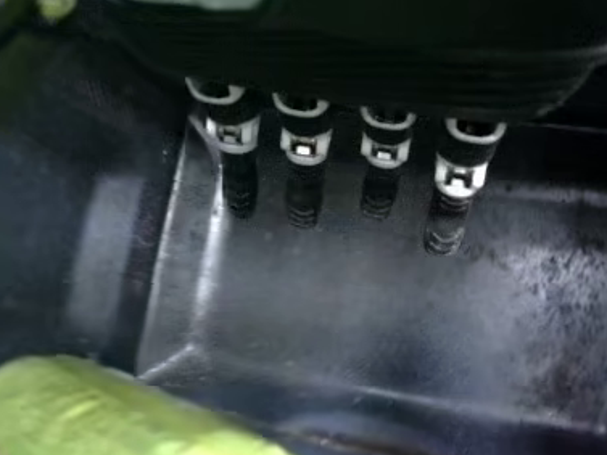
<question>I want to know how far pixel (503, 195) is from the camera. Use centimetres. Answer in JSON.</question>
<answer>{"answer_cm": 30.7}</answer>
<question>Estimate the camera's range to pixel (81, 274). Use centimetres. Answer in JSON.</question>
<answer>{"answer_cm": 30.0}</answer>
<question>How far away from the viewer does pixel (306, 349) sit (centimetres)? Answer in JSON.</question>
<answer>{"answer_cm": 33.7}</answer>
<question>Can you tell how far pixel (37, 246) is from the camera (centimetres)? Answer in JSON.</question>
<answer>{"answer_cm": 27.1}</answer>
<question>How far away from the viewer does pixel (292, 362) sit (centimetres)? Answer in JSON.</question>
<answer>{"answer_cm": 33.8}</answer>
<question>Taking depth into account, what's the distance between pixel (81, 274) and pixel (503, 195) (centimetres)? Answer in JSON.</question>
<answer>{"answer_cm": 23.0}</answer>
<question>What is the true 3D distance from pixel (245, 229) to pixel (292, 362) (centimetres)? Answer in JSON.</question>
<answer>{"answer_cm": 8.7}</answer>
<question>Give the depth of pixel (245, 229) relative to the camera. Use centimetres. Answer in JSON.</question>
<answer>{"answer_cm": 36.5}</answer>
